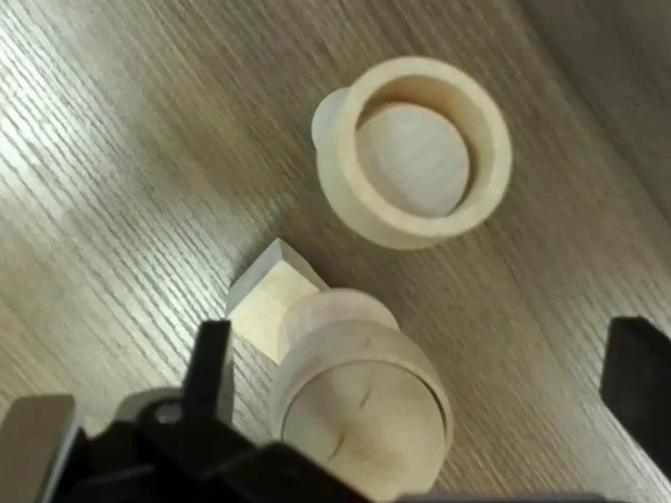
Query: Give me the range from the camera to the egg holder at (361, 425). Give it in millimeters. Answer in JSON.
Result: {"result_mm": 164}
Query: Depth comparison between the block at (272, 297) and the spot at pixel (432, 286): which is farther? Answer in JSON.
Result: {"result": "spot at pixel (432, 286)"}
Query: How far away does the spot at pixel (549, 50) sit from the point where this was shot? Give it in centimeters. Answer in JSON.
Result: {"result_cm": 24.4}
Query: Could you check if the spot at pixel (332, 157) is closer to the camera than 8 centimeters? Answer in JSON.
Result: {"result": false}
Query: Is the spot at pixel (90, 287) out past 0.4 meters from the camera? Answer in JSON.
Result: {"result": false}
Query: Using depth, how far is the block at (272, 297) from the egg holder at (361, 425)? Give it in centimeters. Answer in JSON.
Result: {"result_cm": 7.7}
